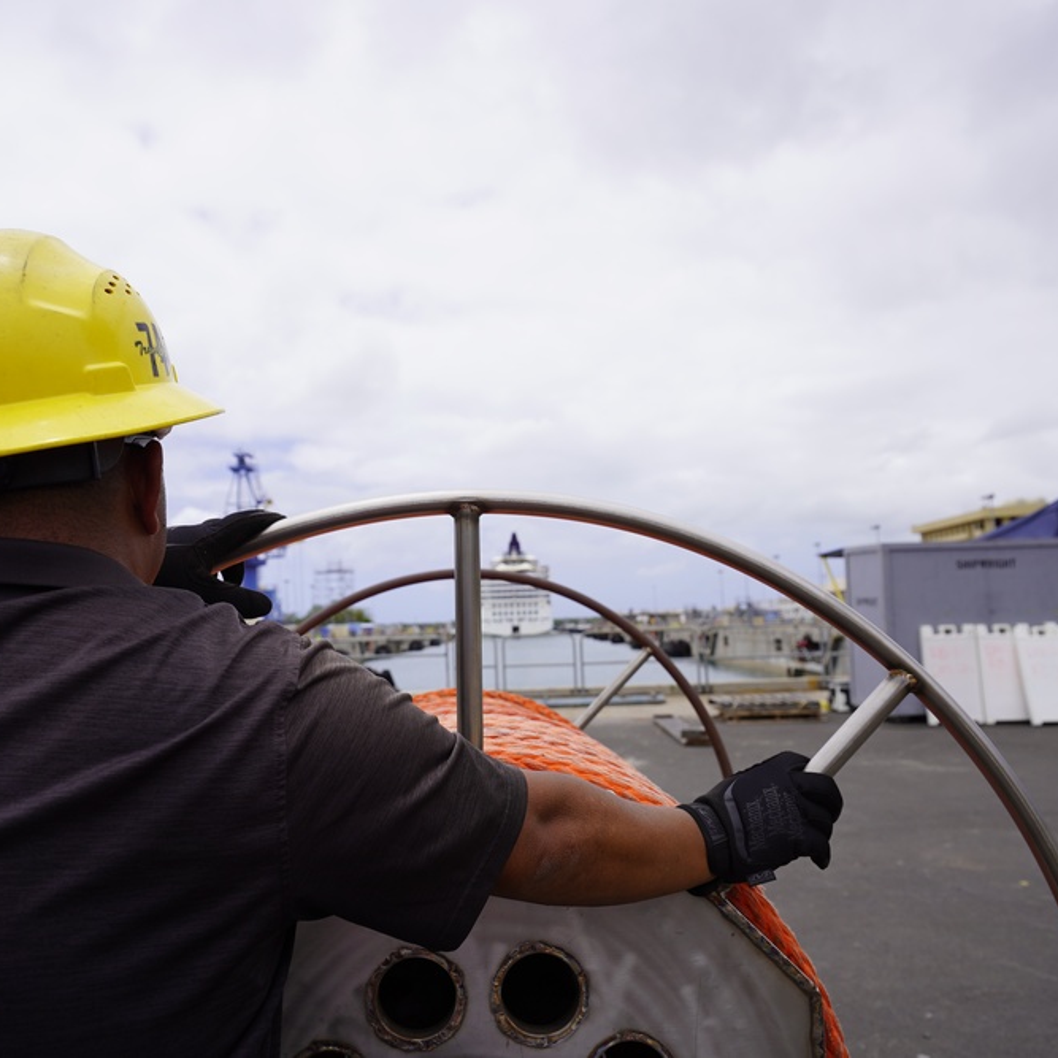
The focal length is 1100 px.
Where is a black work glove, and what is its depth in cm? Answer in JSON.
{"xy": [766, 819], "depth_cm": 88.2}
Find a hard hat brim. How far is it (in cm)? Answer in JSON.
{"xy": [16, 429], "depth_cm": 80.5}
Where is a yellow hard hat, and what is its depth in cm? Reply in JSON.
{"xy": [11, 360], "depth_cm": 84.0}
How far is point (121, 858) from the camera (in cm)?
67.3
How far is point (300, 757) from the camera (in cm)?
70.1
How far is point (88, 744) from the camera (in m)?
0.678
